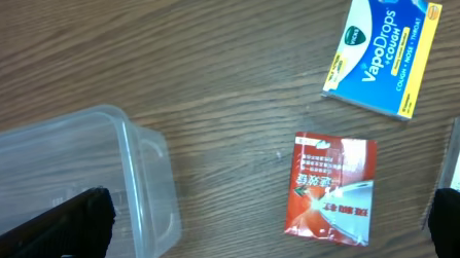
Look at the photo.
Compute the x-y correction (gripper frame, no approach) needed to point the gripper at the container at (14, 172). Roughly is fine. Left: 27 centimetres and down: 16 centimetres.
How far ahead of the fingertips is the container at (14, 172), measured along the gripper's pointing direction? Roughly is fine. Approximately 21 centimetres.
